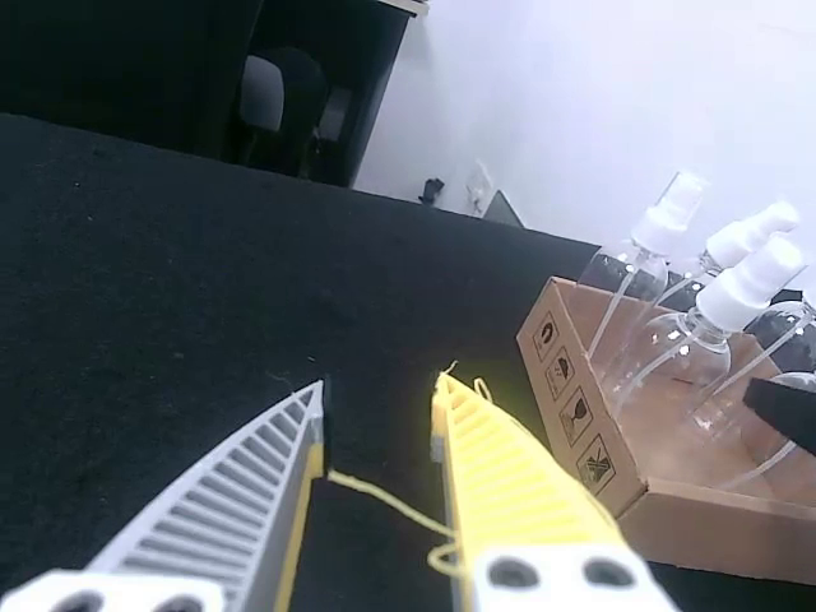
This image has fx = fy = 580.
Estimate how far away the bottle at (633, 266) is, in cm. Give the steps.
Real size ≈ 3.7 cm
Opposite edges: (606, 246), (665, 289)
Apparent size = √((665 - 606)² + (289 - 246)²) = 73 px
Depth = focal length × real size / apparent size = 580 × 3.7 / 73 = 29.4 cm
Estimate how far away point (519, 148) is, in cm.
145.8
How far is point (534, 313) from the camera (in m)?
0.371
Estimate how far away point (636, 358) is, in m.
0.308
